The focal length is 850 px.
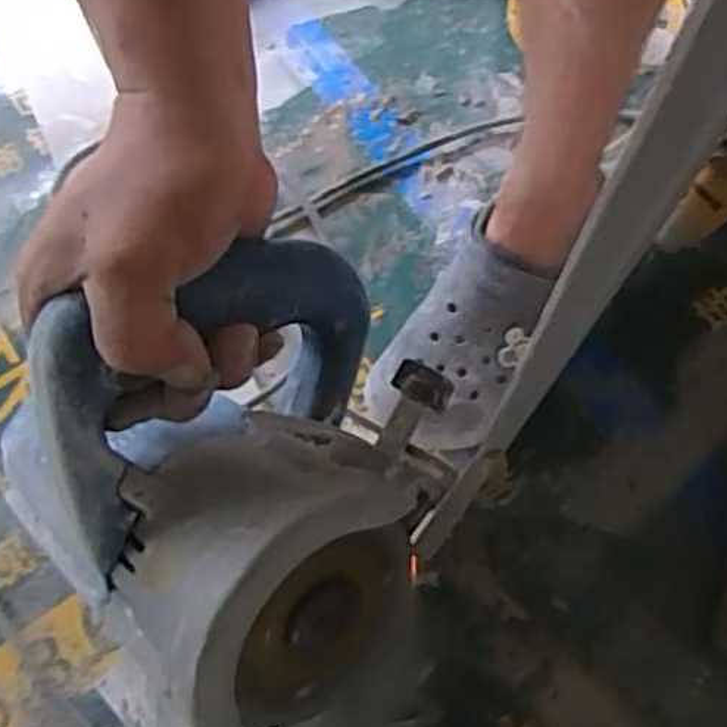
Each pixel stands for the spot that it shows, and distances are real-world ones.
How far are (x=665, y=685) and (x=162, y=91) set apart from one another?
47.9 cm

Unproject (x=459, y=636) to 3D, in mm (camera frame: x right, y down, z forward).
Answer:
(72, 192, 585)

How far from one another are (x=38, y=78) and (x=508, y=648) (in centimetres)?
64.4

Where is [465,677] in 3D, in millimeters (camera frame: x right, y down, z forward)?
(75, 217, 572)

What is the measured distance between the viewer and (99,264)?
0.29m

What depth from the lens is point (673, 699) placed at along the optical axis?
21.29 inches

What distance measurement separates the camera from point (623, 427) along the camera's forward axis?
0.62m

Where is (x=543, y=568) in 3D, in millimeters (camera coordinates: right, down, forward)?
(133, 147, 587)

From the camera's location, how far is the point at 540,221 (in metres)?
0.56

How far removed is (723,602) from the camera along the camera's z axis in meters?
0.54

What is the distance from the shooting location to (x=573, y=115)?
50.3 centimetres

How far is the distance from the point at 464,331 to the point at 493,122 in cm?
23.3

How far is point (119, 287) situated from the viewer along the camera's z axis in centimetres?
28.4

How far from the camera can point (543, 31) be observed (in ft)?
1.56

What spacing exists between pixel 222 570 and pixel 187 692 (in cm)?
4.3

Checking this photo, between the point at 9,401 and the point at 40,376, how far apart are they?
1.465 ft

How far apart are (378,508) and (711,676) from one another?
346 millimetres

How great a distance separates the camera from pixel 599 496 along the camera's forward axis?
0.59 m
